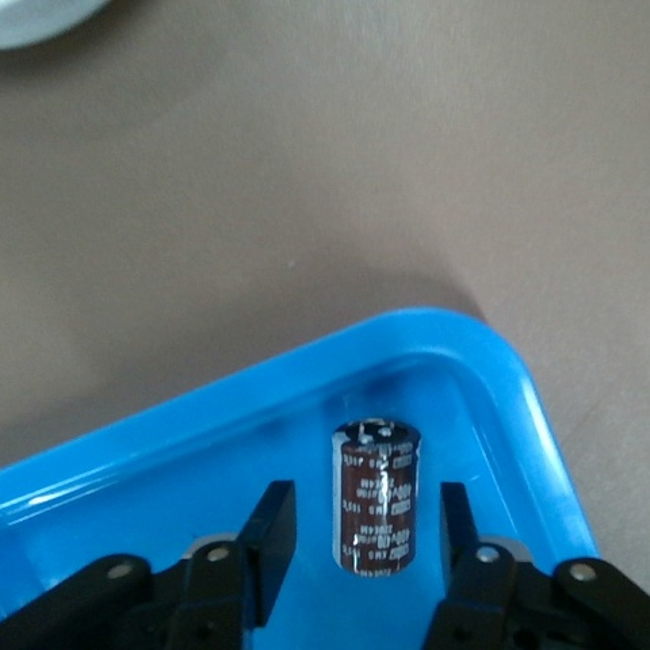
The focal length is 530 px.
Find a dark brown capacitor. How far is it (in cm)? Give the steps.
Pixel: (374, 450)
Opposite edges: (376, 419), (376, 576)
Apparent size = 576 - 419 = 157 px
Physical size: about 5.2 cm
Depth = focal length * physical size / apparent size = 530 * 5.2 / 157 = 17.6 cm
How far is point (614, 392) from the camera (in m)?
0.189
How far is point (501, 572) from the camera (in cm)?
11.0
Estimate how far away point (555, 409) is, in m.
0.192
